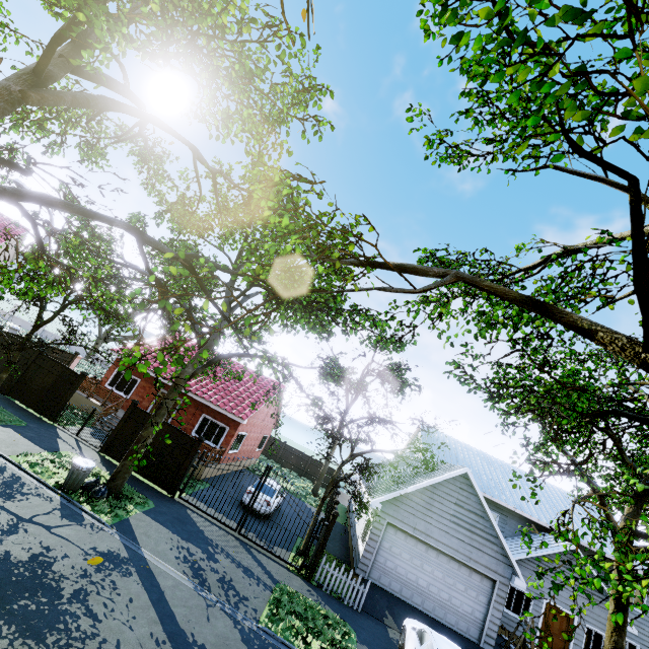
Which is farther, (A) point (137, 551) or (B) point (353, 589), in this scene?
(B) point (353, 589)

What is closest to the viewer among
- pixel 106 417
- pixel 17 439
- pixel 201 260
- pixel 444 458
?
pixel 201 260

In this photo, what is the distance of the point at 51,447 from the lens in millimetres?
13000

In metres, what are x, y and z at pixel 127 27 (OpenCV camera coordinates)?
(-2.89, -4.35, 4.76)

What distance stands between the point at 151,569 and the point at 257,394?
1384 centimetres

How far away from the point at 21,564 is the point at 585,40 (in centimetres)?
1226

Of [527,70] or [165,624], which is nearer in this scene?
[527,70]

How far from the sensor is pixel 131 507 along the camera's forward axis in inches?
457

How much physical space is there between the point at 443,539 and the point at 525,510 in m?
10.8

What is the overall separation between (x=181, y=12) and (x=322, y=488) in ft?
121

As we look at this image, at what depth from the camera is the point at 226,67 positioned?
5.93 metres

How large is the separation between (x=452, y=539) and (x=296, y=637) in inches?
330

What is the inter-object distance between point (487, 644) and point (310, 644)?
891cm

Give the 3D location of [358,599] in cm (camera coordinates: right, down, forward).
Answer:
(130, 1055, 1244)

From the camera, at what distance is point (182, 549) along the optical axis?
35.0 feet

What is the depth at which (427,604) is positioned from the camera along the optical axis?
13.8m

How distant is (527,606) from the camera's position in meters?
17.5

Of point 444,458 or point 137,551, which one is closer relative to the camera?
point 137,551

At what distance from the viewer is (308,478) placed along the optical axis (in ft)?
115

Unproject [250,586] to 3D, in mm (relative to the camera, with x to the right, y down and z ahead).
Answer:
(-2377, 8476, 10492)

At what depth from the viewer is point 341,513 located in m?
27.3

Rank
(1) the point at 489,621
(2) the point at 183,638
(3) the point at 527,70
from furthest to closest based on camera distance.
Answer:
(1) the point at 489,621, (2) the point at 183,638, (3) the point at 527,70

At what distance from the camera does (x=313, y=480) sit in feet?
114
